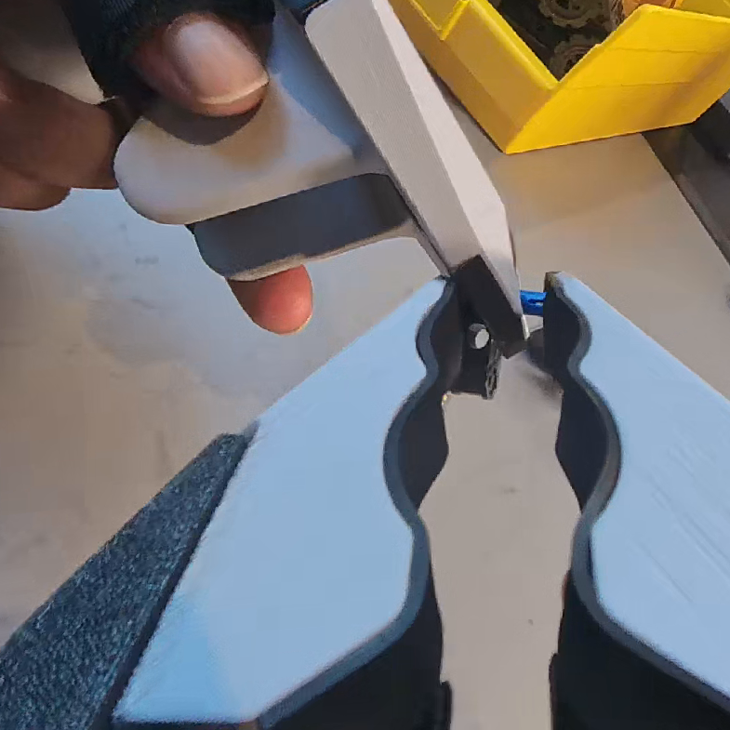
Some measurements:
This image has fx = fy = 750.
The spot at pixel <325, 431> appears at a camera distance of 0.098 metres.
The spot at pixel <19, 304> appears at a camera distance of 0.217 metres.
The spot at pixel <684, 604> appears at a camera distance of 0.068 metres.
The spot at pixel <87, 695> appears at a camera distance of 0.071 metres.
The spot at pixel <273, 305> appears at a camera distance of 0.187 metres.
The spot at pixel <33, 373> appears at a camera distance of 0.208 metres.
